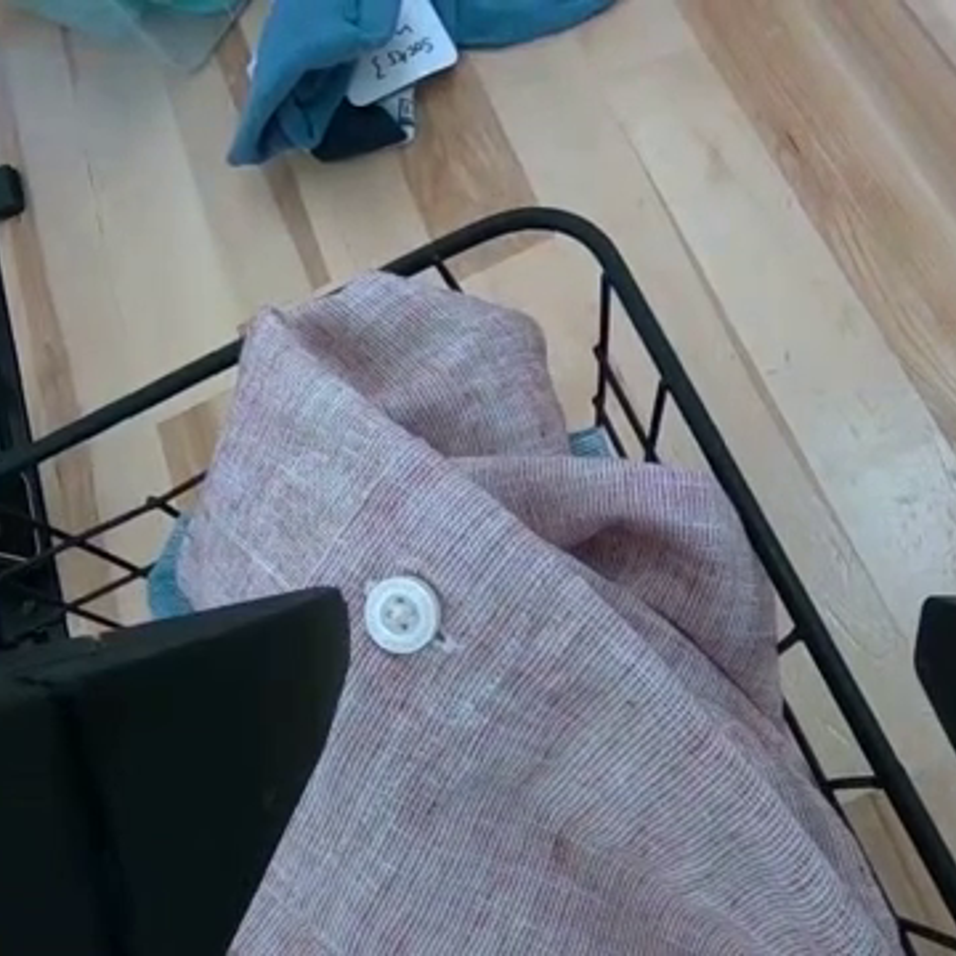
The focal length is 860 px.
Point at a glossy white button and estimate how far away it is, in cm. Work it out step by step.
Pixel: (404, 612)
Opposite edges: (365, 614), (439, 614)
Size in pixels = 439 − 365 = 74 px
Real size ≈ 1.3 cm
Distance = focal length × real size ÷ size in pixels = 860 × 1.3 ÷ 74 = 15.1 cm
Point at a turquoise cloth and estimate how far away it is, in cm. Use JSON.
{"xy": [317, 54], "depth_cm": 31.5}
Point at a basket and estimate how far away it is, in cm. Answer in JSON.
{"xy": [19, 582], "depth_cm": 33.2}
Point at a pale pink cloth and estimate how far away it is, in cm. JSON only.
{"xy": [564, 805], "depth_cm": 14.7}
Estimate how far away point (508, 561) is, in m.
0.143
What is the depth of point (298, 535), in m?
0.157
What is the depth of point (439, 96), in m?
0.377
